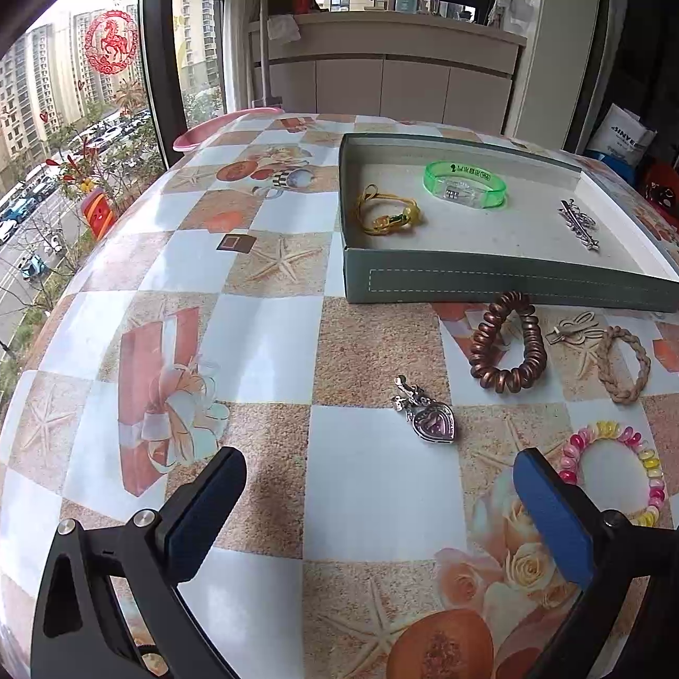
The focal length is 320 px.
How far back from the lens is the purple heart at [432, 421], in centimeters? 13.4 cm
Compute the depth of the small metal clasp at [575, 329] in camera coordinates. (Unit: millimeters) 175 mm
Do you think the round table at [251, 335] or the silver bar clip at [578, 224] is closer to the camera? the round table
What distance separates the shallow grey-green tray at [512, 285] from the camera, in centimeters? 17.0 cm
